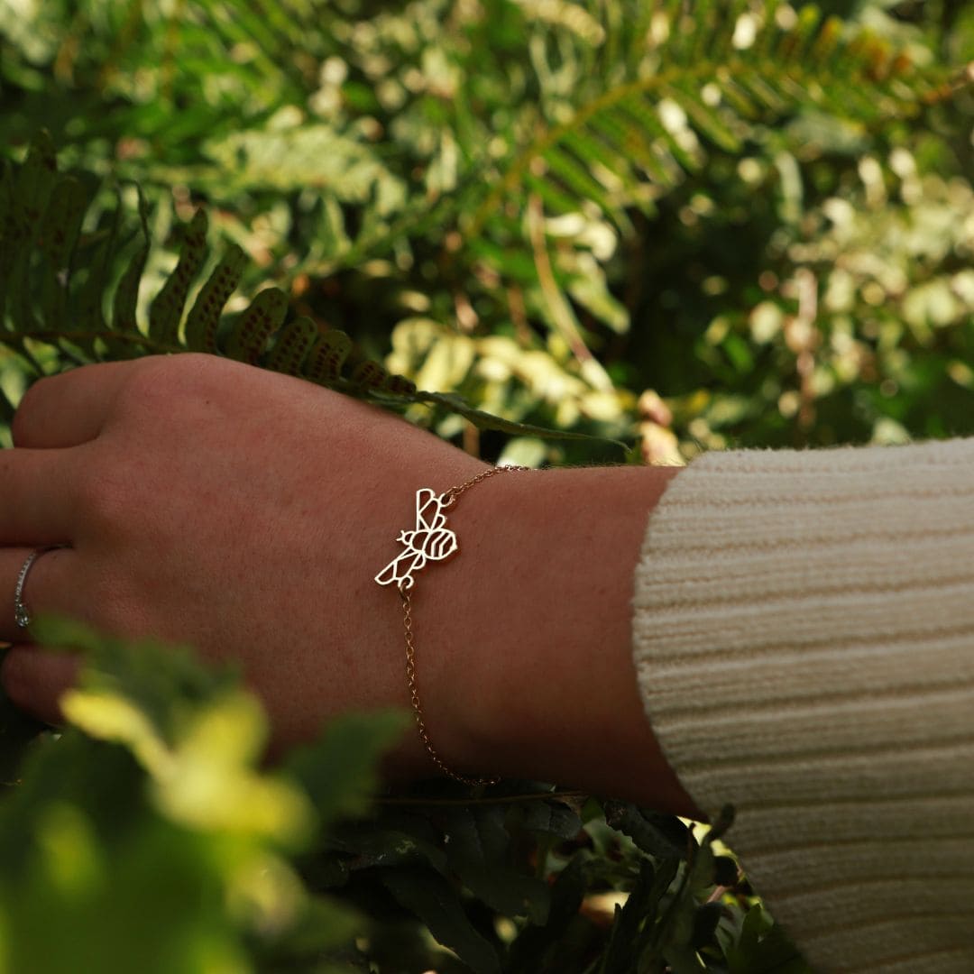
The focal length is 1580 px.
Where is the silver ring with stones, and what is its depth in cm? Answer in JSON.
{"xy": [22, 582], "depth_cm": 29.9}
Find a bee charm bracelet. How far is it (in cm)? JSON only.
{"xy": [404, 577], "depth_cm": 27.4}
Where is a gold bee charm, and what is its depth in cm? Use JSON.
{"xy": [422, 540], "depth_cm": 27.7}
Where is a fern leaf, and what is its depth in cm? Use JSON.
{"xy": [684, 70], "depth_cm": 44.2}
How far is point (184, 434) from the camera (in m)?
0.297
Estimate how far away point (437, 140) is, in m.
0.454
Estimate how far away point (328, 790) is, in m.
0.172
